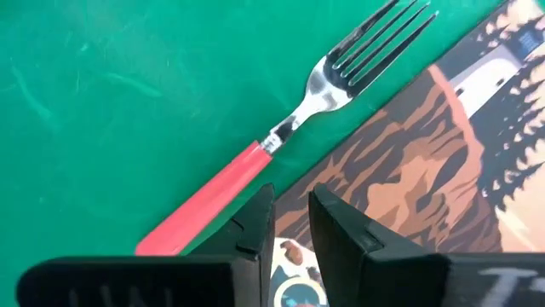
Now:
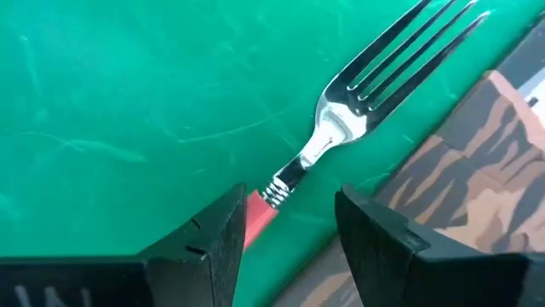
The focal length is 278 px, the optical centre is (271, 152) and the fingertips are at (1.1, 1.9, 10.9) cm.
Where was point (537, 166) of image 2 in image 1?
[458, 142]
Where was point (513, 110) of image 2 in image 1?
[444, 96]
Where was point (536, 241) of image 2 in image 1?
[451, 201]
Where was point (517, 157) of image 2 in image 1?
[443, 133]
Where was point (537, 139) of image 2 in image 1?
[460, 121]
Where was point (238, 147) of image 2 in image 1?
[243, 99]
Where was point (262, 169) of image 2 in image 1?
[260, 119]
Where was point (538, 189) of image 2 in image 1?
[458, 160]
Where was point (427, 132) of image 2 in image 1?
[380, 107]
